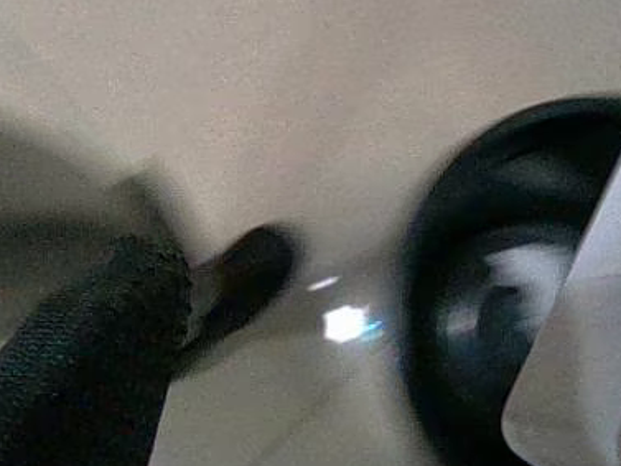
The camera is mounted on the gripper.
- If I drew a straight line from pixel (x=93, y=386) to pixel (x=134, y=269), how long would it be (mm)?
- about 20 mm
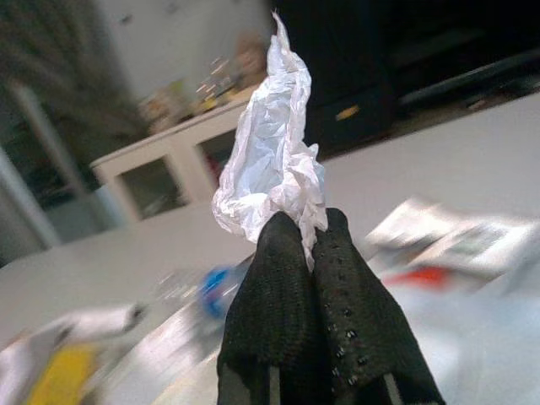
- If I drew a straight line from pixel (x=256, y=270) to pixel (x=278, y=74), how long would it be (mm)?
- about 98 mm
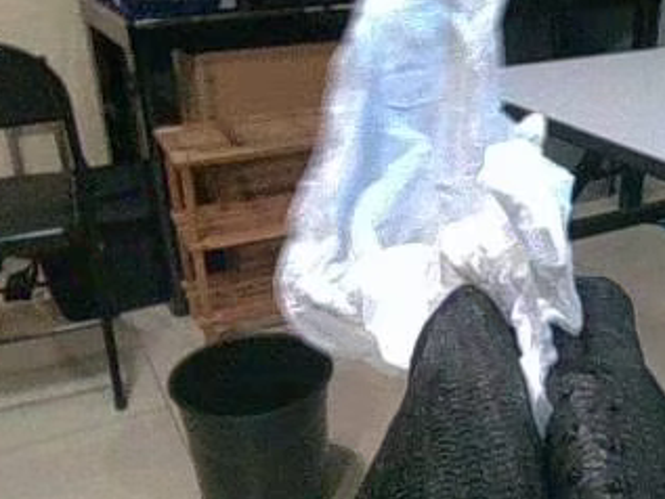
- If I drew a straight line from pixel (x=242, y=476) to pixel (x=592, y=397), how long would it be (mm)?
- about 1184 mm
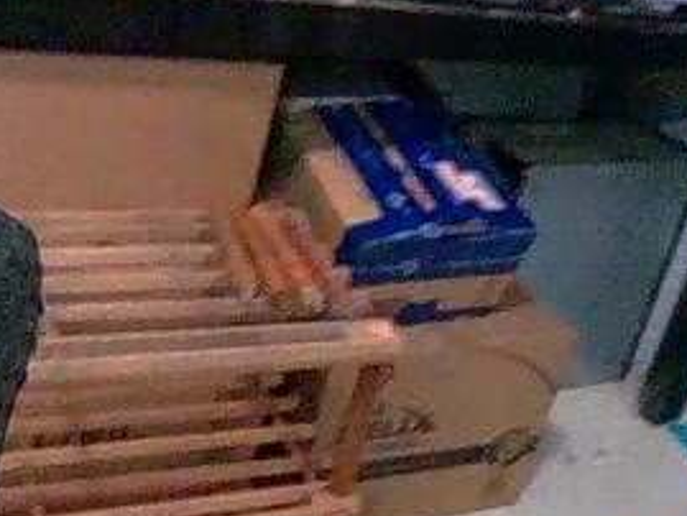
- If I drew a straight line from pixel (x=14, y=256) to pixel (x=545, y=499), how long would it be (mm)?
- about 1378 mm
